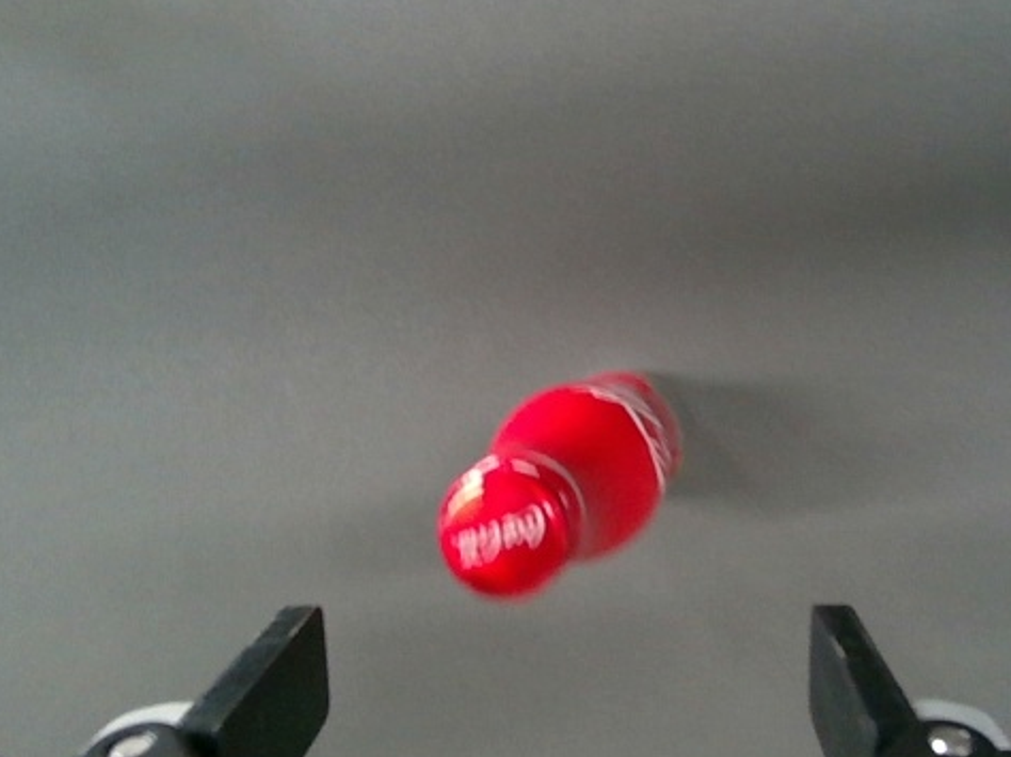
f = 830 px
**Question:** Set the gripper width for the red bottle cap: how wide is it? Reply in plain English.
**Answer:** Close to 2.8 centimetres.

